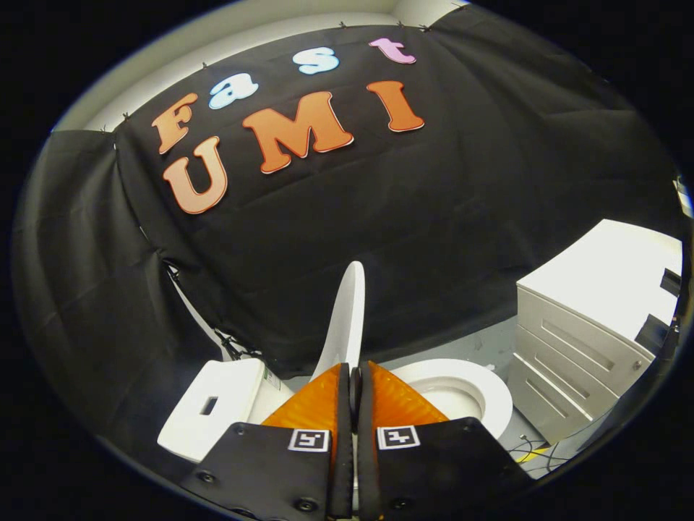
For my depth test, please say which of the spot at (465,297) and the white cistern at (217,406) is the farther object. The spot at (465,297)
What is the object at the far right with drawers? It's a white drawer cabinet.
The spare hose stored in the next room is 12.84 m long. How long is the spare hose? The spare hose is 12.84 m long.
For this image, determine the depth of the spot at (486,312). 1.32 m
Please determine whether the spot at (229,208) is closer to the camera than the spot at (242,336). Yep
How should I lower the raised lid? Hold it near its free edge and ease it down slowly so it doesn't slam.
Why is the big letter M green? The big letter M isn't green; it's orange.
